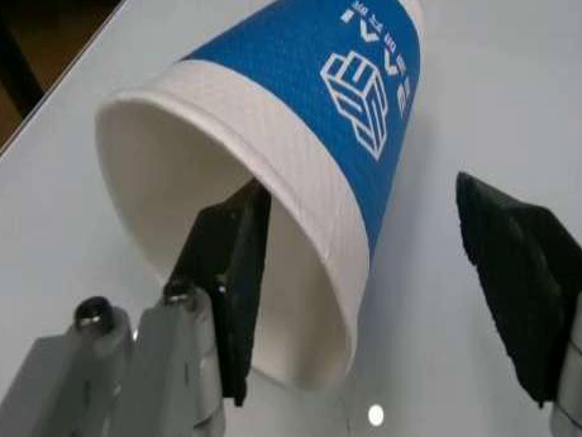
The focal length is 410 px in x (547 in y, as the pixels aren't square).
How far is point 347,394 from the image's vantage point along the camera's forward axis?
14.4cm

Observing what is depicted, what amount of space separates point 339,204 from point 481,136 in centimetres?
12.5

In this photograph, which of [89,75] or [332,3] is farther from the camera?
[89,75]

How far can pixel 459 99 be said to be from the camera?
0.205m

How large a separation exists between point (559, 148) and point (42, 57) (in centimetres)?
186.4

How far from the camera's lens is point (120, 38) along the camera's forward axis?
258 millimetres

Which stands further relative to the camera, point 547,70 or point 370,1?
point 547,70

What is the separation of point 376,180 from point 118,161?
7.8 centimetres

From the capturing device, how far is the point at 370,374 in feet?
0.480

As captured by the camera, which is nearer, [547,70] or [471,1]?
[547,70]

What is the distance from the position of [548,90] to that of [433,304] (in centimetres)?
11.9

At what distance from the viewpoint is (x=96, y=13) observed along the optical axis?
1.717 m

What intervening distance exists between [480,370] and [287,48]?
107 mm

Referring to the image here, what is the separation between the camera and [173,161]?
0.465ft

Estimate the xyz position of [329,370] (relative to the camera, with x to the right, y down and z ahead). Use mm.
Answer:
(12, 34, 126)

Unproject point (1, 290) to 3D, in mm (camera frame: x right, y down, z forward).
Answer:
(-120, 22, 180)

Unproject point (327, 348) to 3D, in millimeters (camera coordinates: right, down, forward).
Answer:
(12, 31, 131)

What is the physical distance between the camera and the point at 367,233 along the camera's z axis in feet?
0.369

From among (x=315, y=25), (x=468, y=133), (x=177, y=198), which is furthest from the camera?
(x=468, y=133)

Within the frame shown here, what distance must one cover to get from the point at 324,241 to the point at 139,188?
0.237ft

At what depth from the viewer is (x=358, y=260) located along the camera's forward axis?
106 mm

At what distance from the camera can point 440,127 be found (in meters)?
0.197

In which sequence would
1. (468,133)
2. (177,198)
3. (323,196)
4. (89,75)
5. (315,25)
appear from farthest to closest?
(89,75), (468,133), (177,198), (315,25), (323,196)
